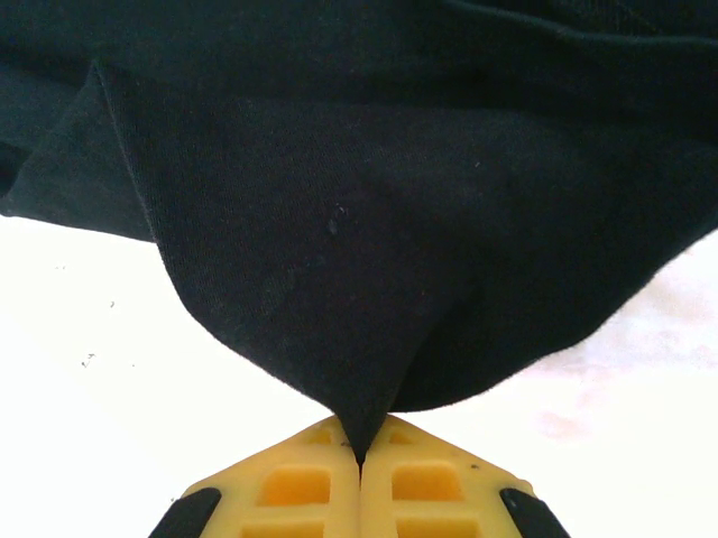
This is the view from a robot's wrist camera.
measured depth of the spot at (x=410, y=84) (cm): 16.2
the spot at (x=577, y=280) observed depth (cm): 15.2
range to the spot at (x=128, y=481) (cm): 17.6
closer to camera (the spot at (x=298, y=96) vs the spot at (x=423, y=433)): spot at (x=423, y=433)
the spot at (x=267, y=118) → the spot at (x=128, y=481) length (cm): 15.4
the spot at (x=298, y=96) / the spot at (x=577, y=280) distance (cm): 12.1
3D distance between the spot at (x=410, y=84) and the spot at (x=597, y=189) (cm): 7.6
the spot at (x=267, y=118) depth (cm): 16.6
